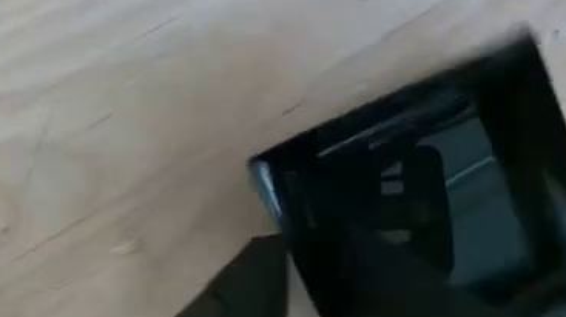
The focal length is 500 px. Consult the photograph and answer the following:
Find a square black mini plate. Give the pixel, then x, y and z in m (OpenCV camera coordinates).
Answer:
[458,196], at (0.035, 0.008, 0.102)

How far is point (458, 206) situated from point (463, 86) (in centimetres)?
2.4

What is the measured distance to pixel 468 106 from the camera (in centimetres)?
10.1

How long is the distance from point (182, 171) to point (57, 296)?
0.125 feet

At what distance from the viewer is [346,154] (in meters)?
0.098

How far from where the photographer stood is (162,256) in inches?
4.21

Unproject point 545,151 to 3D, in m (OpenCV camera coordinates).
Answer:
(0.053, -0.001, 0.103)

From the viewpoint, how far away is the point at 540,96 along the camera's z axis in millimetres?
102

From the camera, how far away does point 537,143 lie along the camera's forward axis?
0.103 m

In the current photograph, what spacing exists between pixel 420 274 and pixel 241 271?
2.8cm

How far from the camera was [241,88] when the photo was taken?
0.104 m

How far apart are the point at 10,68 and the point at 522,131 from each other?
10.3cm

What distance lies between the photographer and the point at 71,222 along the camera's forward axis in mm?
103

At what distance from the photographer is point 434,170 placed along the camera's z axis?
0.101 m

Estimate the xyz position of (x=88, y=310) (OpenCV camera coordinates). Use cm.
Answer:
(-4.2, 3.3, 10.7)
